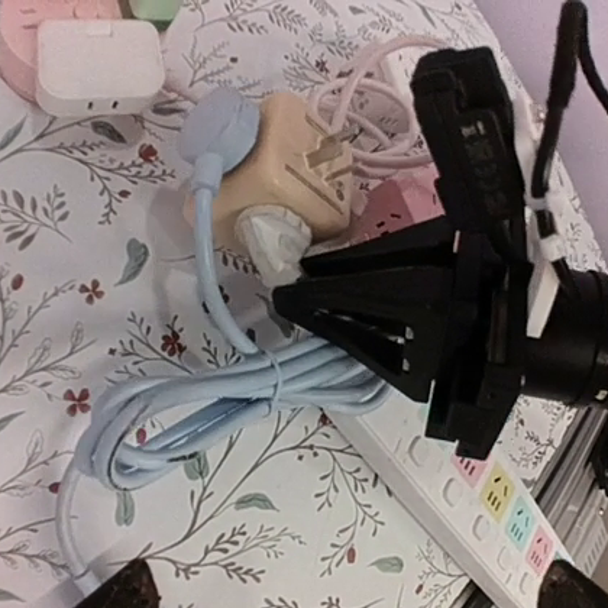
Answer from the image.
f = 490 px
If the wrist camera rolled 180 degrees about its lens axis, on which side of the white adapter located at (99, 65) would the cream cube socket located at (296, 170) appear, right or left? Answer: left
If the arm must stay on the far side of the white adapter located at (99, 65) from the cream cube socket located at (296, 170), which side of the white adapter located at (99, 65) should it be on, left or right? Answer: left
